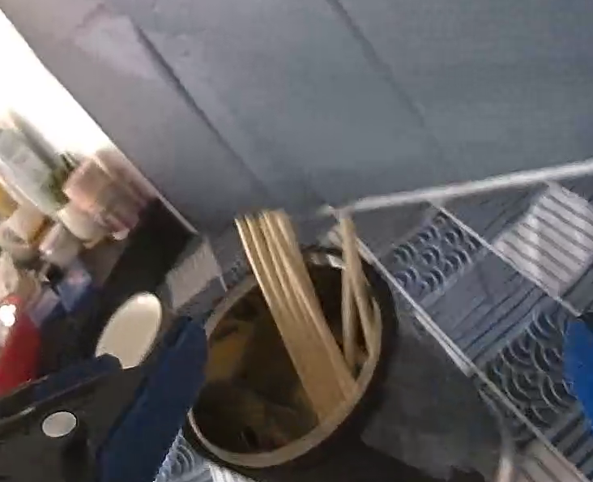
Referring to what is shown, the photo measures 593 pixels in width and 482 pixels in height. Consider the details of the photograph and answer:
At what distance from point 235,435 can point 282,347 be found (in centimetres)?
5.3

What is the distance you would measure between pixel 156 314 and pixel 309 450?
1.135 feet

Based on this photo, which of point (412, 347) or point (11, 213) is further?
point (11, 213)

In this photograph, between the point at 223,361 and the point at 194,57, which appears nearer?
the point at 223,361

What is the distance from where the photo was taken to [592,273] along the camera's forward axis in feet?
0.988

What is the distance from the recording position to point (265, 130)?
465mm

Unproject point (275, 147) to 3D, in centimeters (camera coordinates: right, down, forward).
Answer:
(-2.1, -9.1, 47.9)

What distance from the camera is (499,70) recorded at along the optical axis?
316 mm

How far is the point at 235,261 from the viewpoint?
22.85 inches

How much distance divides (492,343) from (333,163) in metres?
0.229

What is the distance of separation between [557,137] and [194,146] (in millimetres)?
368

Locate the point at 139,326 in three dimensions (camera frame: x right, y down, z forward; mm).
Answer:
(-165, 91, 498)

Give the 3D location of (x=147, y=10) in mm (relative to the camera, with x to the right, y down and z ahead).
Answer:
(-140, -199, 398)

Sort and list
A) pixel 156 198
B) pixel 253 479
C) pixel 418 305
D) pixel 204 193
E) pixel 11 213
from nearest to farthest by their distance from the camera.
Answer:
pixel 253 479 → pixel 418 305 → pixel 204 193 → pixel 156 198 → pixel 11 213

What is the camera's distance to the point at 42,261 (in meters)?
0.746

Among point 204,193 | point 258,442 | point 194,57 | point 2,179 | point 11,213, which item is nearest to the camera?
point 258,442

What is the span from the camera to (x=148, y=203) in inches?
25.98

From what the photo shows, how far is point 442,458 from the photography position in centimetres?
19.7

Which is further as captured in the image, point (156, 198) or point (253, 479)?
point (156, 198)

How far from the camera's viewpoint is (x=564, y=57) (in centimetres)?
28.4

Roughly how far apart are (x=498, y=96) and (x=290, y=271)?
22.1 centimetres

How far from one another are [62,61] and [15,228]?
397mm

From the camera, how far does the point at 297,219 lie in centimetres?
55.7
